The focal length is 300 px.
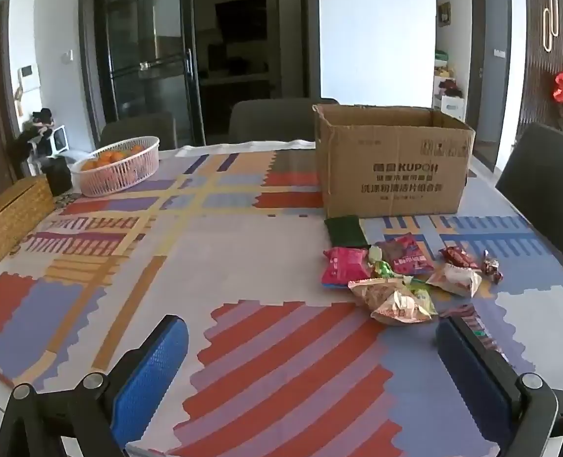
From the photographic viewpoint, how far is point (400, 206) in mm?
446

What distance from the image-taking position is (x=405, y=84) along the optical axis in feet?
4.44

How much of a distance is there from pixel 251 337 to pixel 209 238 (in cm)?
20.1

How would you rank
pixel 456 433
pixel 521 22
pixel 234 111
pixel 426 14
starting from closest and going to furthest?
pixel 456 433 → pixel 234 111 → pixel 426 14 → pixel 521 22

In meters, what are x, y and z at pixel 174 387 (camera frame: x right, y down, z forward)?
(-0.103, 0.145, 0.239)

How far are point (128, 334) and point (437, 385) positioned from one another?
0.32 metres

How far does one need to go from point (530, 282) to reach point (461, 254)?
114 millimetres

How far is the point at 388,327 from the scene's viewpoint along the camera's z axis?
0.28 m

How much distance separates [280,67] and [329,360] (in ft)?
5.72

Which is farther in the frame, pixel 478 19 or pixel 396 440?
pixel 478 19

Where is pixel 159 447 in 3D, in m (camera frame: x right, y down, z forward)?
(-0.106, 0.177, 0.185)

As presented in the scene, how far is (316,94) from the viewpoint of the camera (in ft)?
4.79

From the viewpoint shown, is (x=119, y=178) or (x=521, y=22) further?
(x=521, y=22)

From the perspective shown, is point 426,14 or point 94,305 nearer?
point 94,305

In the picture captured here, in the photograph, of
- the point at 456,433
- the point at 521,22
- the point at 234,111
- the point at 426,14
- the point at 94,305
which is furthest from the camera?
the point at 521,22

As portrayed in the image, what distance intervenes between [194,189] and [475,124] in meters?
3.72

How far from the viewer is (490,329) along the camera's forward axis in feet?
0.82

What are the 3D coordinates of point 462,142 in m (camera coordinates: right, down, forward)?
(0.265, -0.129, 0.377)

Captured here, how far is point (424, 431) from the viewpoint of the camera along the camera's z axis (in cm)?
17.9

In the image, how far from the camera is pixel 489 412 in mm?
56

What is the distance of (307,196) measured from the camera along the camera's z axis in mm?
538

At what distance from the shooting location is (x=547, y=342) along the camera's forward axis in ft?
0.70

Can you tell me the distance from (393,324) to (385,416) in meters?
0.09
